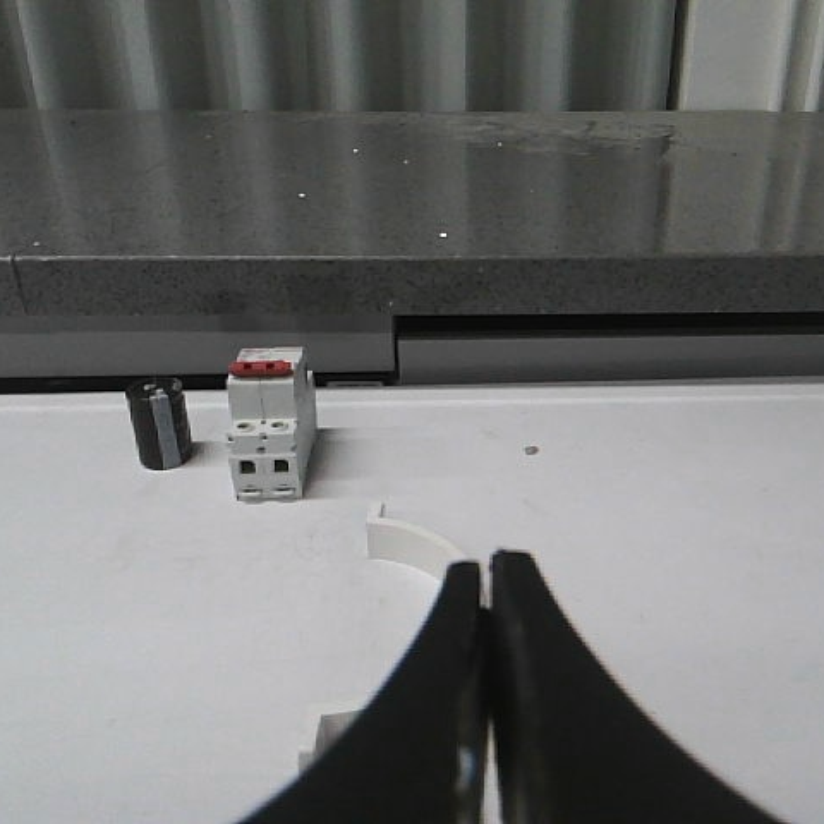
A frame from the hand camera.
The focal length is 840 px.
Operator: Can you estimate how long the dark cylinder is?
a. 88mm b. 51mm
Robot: b. 51mm
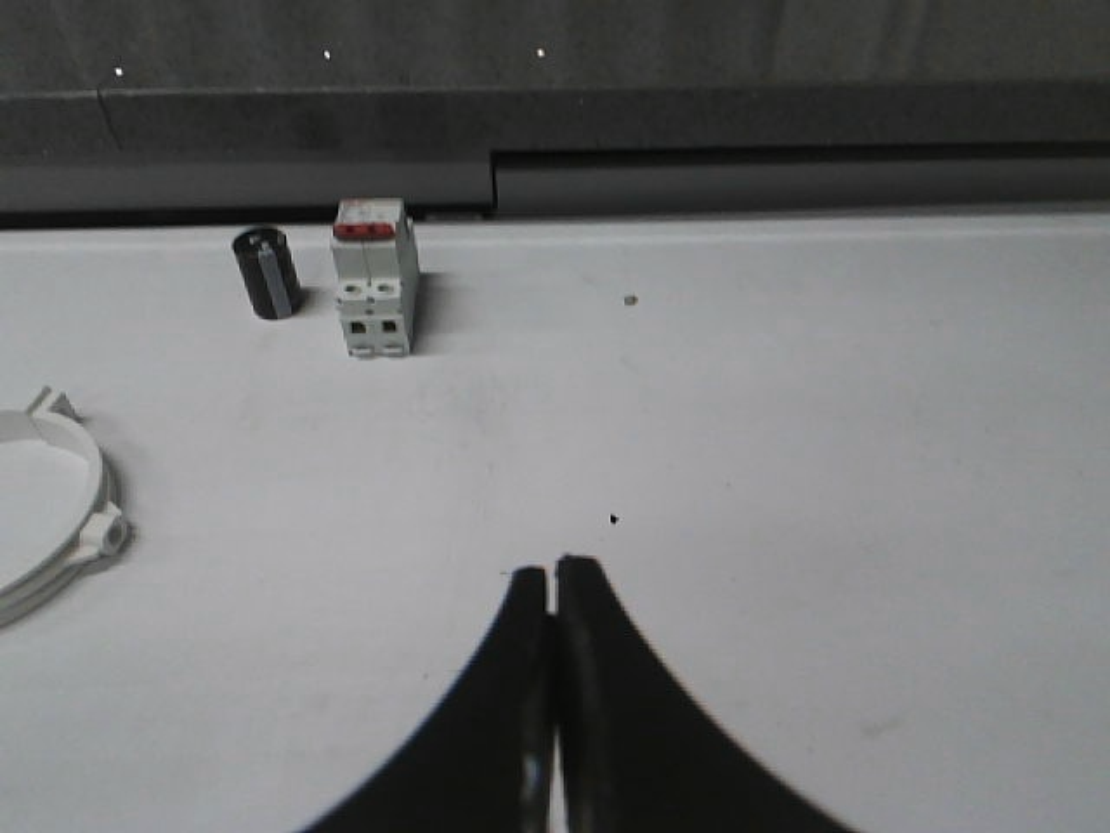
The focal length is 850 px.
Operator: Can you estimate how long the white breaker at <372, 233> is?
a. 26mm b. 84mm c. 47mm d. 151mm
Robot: b. 84mm
